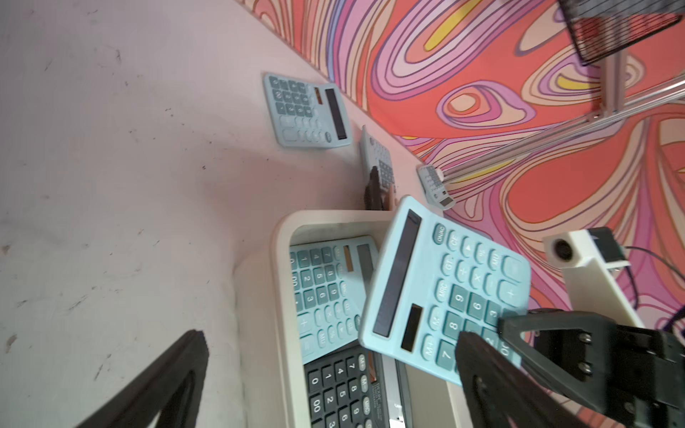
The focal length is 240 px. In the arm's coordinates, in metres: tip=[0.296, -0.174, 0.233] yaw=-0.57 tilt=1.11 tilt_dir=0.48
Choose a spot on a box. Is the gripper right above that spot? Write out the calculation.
Box: at (283, 314)
Going straight down, the gripper lands at: (186, 334)
Error right in the picture ≈ 0.020 m
Error up in the picture ≈ 0.014 m
Picture right, in the arm's axes = (cos(yaw), sin(yaw)) = (cos(-0.57), sin(-0.57)) = (0.842, -0.540)
Picture up, in the arm's axes = (-sin(yaw), cos(yaw)) = (0.540, 0.842)
Move = error right × picture right + error up × picture up = 0.020 × (0.842, -0.540) + 0.014 × (0.540, 0.842) = (0.024, 0.001) m
New position = tip + move = (0.296, -0.174) + (0.024, 0.001) = (0.320, -0.173) m
Length of the move = √(0.024² + 0.001²) = 0.024 m
Lined up (within 0.02 m)? 0.024 ≥ 0.02, so no
